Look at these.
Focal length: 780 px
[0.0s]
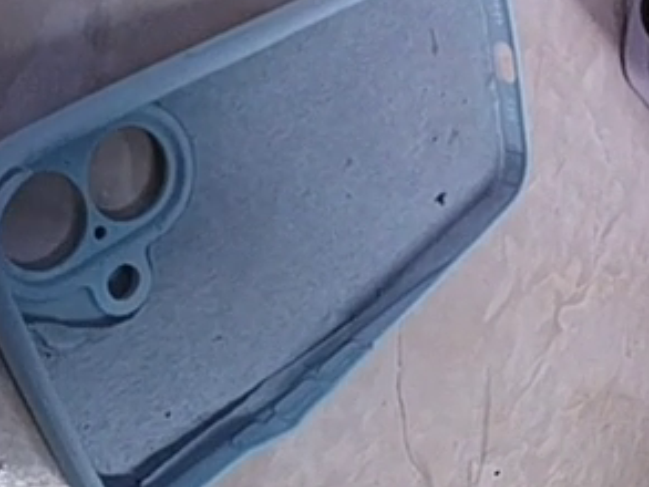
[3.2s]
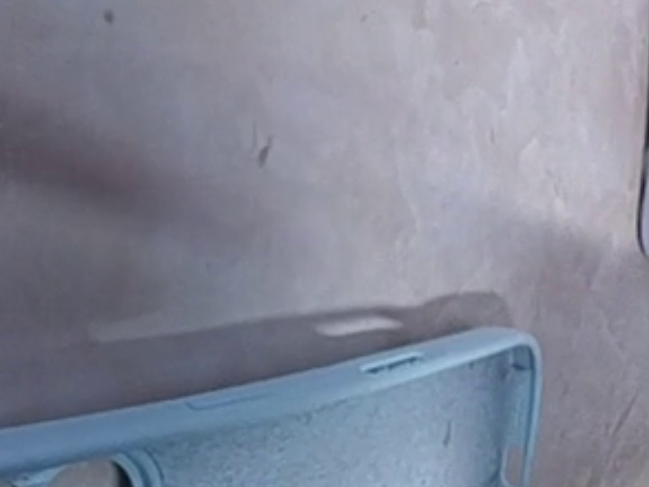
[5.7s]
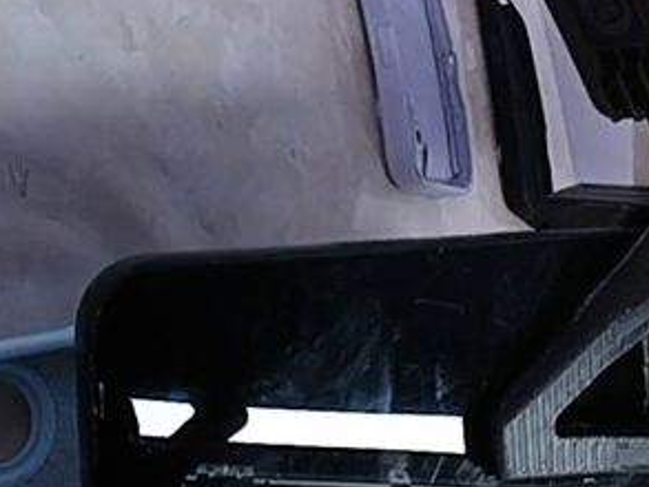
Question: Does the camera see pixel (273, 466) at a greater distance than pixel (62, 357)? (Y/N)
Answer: N.

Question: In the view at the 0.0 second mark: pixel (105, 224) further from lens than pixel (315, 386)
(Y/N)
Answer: N.

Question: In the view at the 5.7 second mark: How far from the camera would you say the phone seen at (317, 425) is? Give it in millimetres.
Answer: The depth is 134 mm.

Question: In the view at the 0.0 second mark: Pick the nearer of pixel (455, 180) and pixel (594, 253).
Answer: Pixel (455, 180) is closer to the camera.

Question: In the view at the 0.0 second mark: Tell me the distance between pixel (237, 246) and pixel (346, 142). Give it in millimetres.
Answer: The distance is about 37 mm.

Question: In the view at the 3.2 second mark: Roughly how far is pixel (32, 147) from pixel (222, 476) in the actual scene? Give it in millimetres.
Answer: Somewhere around 65 mm.

